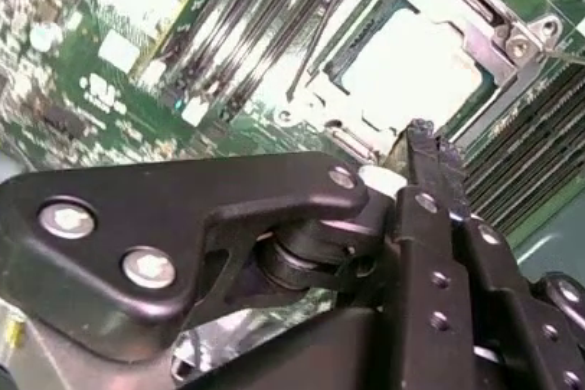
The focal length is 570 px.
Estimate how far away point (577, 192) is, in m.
0.248
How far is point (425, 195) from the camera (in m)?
0.123
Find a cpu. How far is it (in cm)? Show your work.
Location: (414, 72)
Edge pixels: (364, 115), (458, 35)
Size in the image = sqrt((458 - 364)^2 + (115 - 35)^2) = 123 px
Physical size ≈ 4.7 cm
Distance = focal length * physical size / size in the image = 570 * 4.7 / 123 = 21.8 cm
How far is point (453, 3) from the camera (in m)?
0.206
